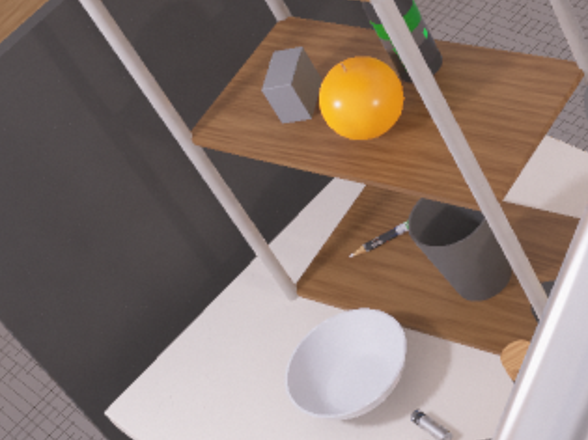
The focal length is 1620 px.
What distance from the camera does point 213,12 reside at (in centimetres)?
180.6

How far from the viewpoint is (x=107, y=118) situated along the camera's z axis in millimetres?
1769

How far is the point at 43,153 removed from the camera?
1.736 meters

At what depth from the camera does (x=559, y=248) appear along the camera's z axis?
1691 mm

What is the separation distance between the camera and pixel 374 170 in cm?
150.4

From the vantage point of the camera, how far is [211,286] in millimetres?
1945

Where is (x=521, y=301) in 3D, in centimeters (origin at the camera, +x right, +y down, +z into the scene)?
(23.6, 8.5, 166.6)

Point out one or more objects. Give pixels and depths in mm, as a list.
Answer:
- cup (465, 260): 1631 mm
- block (292, 84): 1563 mm
- bowl (346, 364): 1720 mm

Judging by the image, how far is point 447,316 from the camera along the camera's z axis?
5.570 feet

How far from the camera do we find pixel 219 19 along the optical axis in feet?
5.953

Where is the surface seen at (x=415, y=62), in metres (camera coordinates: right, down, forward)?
(0.096, -0.125, 1.278)
